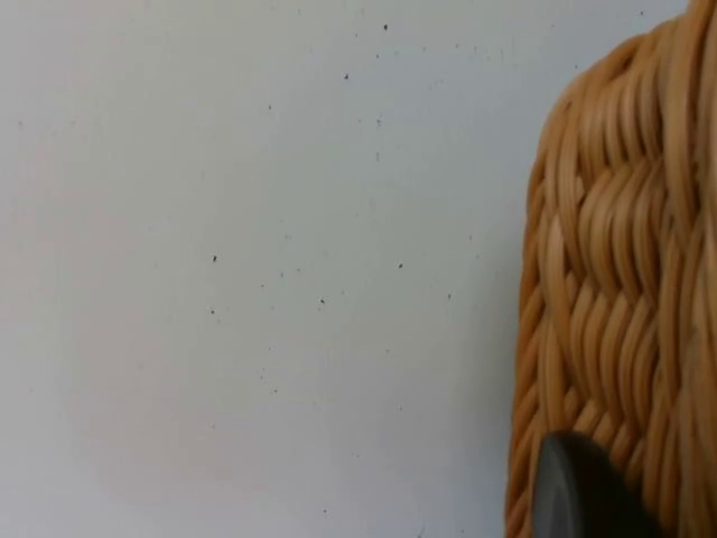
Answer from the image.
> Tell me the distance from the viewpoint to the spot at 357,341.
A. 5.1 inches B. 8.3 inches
B
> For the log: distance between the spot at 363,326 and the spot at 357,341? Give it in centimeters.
0.5 centimeters
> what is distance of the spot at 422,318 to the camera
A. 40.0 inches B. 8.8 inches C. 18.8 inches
B
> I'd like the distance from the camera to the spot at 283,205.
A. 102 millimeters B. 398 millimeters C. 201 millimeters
C
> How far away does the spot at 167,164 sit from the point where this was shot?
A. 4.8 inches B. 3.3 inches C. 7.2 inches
C
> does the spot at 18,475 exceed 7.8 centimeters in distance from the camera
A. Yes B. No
A
